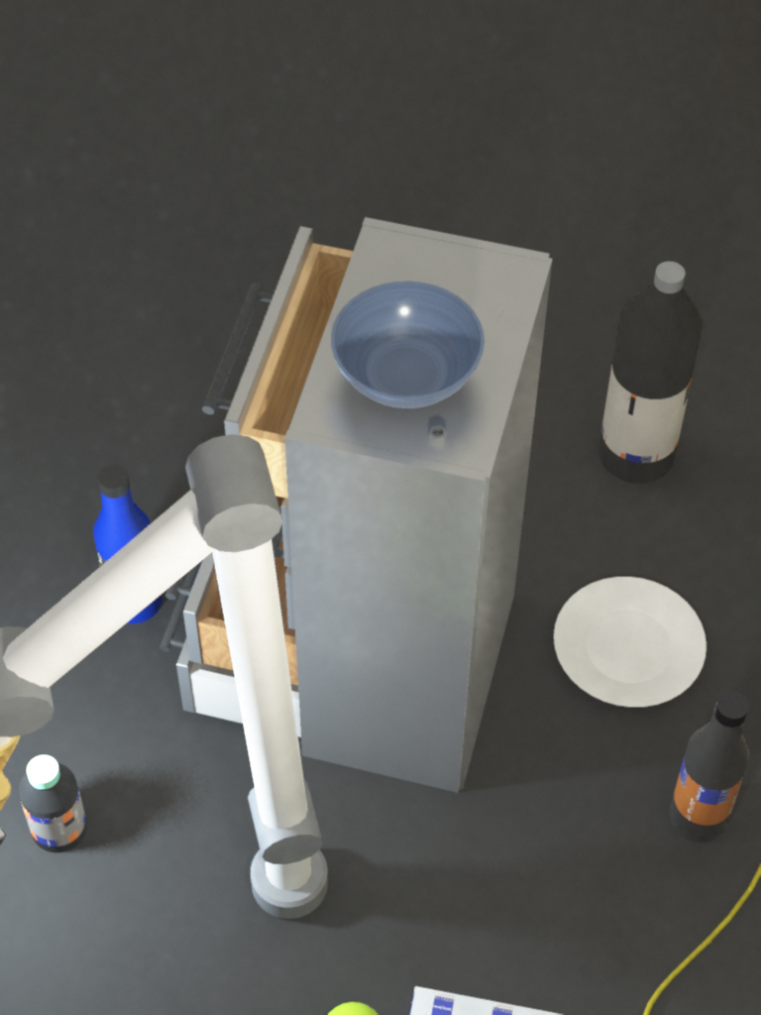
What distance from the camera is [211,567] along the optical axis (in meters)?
1.948

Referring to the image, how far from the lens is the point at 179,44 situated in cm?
269.1

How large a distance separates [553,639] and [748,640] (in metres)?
0.212

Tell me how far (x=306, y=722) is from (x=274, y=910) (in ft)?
0.623

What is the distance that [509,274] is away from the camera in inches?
67.91

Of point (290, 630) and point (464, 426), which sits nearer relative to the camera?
point (464, 426)

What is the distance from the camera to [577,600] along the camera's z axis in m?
2.164

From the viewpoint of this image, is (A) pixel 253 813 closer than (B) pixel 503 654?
Yes

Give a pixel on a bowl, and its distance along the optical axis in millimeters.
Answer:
[407,343], 1673 millimeters

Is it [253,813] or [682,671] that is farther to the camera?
[682,671]

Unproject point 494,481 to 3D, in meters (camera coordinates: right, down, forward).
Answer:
(0.095, -0.022, 1.650)

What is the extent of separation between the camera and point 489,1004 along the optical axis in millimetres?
1891

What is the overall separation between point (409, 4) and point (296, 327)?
1.127m

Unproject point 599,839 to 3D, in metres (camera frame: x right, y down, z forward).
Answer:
(0.223, 0.337, 2.016)

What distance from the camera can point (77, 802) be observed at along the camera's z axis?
196.0cm

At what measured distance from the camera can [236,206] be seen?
2.518 m

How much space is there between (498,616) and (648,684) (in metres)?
0.201

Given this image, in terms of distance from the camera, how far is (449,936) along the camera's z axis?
1.955 meters
